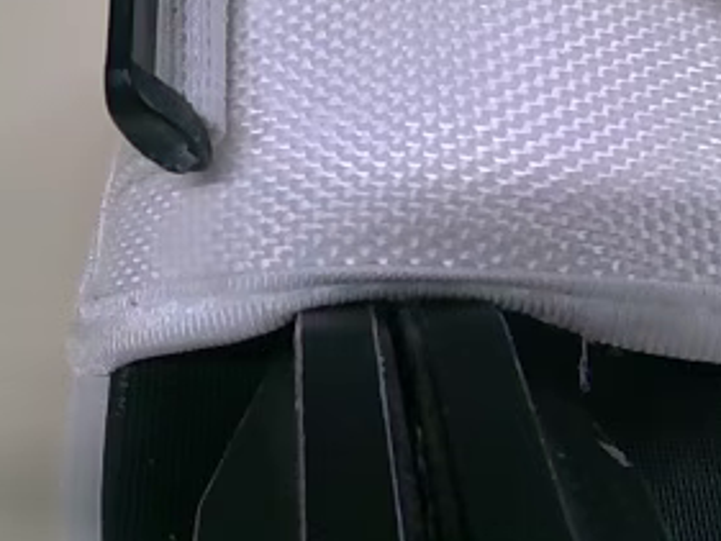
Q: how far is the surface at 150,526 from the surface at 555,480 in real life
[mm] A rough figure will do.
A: roughly 47 millimeters
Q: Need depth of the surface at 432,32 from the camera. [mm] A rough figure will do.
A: roughly 92 millimeters
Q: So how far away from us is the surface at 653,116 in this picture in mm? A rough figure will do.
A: roughly 90 millimeters
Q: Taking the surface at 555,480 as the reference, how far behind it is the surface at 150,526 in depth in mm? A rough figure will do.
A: roughly 31 millimeters
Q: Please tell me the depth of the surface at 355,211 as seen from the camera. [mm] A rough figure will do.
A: roughly 86 millimeters
